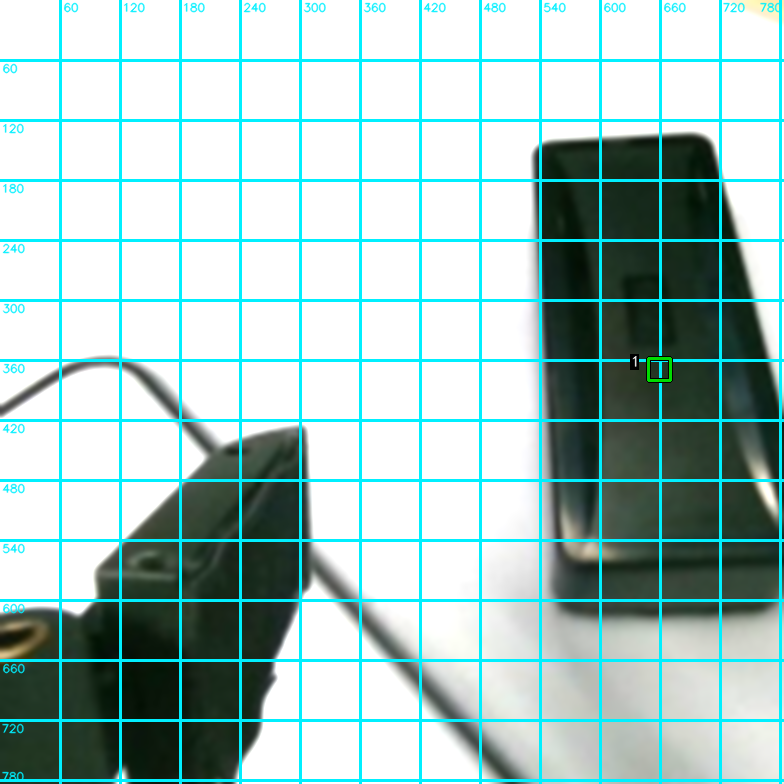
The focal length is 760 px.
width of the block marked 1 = 5 cm
